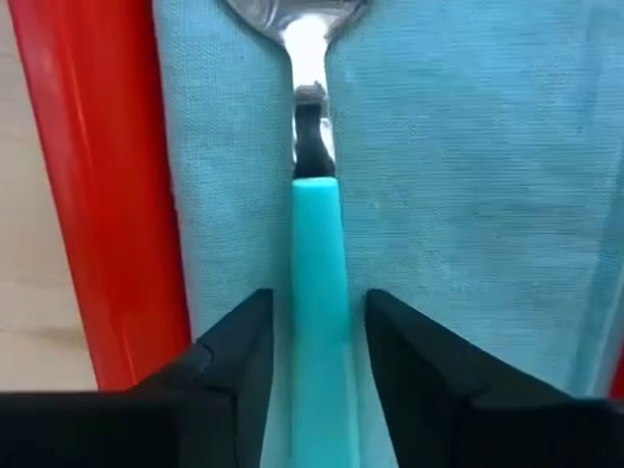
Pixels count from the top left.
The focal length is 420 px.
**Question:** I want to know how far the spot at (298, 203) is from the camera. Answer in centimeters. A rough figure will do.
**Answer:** 10 cm.

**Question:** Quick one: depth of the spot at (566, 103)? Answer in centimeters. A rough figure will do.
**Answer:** 10 cm.

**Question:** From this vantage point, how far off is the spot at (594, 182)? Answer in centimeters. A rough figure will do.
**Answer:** 10 cm.

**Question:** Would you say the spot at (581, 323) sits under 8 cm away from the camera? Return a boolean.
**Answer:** False

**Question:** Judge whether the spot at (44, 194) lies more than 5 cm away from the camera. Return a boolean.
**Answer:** True

